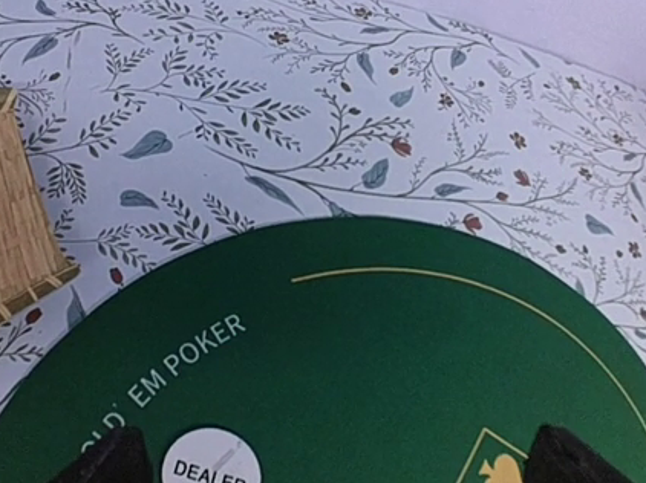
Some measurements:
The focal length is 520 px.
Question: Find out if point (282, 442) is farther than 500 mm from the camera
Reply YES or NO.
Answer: NO

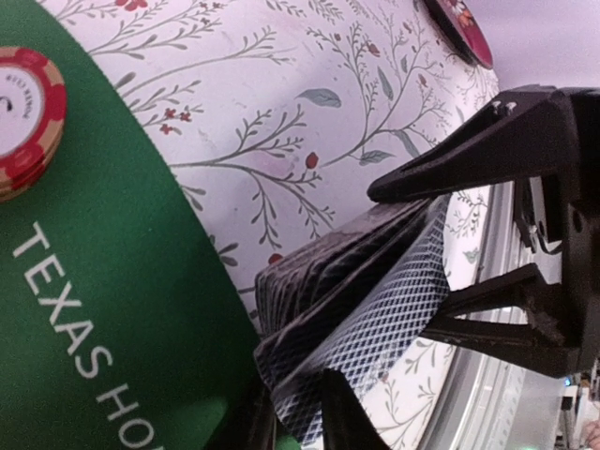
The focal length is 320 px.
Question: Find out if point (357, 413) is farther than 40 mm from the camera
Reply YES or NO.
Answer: YES

